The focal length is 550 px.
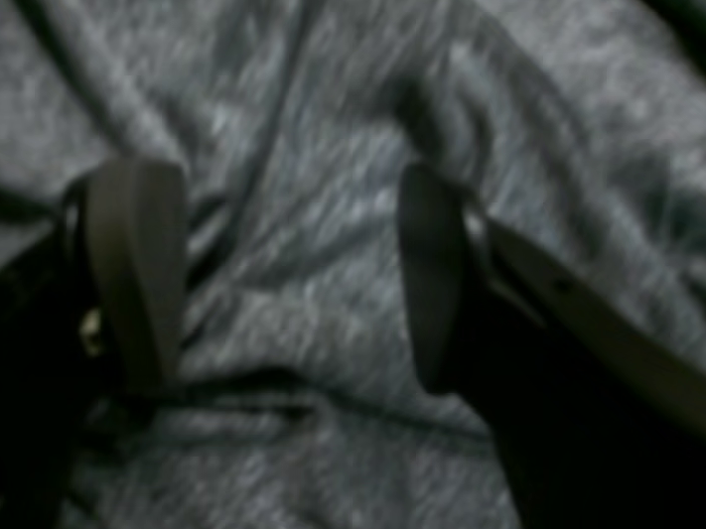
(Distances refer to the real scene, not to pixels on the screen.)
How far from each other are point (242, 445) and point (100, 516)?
35mm

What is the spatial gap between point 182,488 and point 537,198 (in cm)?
12.0

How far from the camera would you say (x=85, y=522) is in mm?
120

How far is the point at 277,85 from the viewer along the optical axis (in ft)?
0.45

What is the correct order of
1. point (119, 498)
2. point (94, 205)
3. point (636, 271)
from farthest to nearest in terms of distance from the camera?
1. point (636, 271)
2. point (119, 498)
3. point (94, 205)

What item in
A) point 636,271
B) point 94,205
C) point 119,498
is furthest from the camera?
point 636,271

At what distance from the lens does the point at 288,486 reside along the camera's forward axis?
13.5cm

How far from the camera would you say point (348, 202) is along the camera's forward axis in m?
0.14

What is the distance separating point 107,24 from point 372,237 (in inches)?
3.35

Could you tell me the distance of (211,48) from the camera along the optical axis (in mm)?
133

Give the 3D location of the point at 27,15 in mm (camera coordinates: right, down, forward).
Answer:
(-78, -60, 120)

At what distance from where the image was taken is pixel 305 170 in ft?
0.46

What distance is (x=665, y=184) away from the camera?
16.5 centimetres

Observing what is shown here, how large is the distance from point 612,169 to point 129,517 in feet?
0.51

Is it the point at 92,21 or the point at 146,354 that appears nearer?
the point at 146,354

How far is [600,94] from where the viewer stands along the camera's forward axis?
0.538ft

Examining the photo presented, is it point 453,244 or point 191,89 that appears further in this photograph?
point 191,89

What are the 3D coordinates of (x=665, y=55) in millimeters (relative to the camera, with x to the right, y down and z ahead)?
(96, -65, 178)

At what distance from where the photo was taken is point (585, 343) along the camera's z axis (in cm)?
6.8

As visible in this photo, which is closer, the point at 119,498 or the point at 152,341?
the point at 152,341

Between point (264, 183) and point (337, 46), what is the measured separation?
0.140 ft

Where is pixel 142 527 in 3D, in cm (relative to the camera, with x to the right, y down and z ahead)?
(-4.9, 6.1, 12.3)

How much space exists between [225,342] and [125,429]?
0.100 ft
